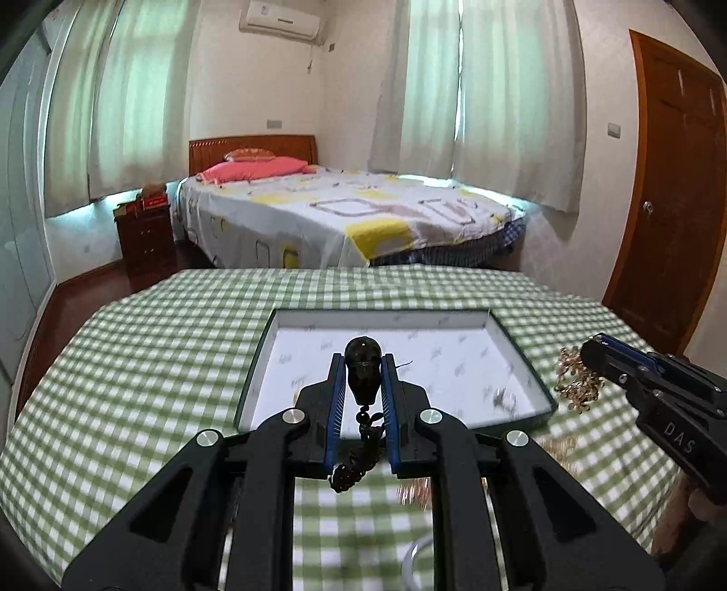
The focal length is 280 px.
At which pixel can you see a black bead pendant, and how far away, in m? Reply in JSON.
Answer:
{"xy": [362, 373], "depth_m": 0.118}

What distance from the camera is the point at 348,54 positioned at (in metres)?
1.989

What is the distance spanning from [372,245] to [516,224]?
119.4 centimetres

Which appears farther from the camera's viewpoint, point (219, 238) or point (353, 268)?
point (219, 238)

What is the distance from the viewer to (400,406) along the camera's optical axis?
0.292 ft

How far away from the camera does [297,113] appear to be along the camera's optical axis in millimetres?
2430

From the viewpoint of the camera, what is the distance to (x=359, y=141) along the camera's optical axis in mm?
2320

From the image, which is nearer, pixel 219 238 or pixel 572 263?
pixel 219 238

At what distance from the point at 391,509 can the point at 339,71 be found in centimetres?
311.9

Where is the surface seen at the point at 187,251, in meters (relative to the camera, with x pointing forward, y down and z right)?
(2.015, -0.370, -1.481)

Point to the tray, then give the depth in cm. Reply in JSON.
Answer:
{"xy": [522, 354], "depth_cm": 31.8}

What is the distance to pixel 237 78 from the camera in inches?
71.06

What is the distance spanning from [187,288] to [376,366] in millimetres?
548

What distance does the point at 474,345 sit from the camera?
15.14 inches

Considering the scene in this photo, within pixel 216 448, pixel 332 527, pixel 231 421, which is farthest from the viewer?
pixel 231 421

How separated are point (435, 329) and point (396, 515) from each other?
0.284 meters

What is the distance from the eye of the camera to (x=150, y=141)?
1481 mm

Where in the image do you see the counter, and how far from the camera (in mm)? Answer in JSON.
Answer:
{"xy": [135, 387], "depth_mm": 257}

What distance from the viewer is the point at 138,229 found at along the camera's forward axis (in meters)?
1.486

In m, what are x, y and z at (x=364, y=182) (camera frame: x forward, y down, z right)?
(1.642, -0.701, 0.008)
